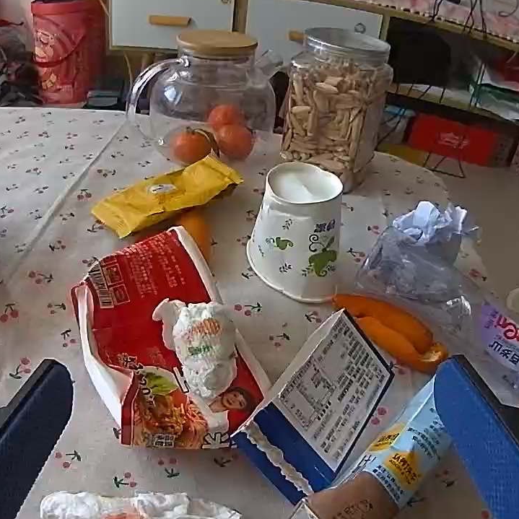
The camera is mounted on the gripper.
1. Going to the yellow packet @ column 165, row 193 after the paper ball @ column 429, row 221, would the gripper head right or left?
left
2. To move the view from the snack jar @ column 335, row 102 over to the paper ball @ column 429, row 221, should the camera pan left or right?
right
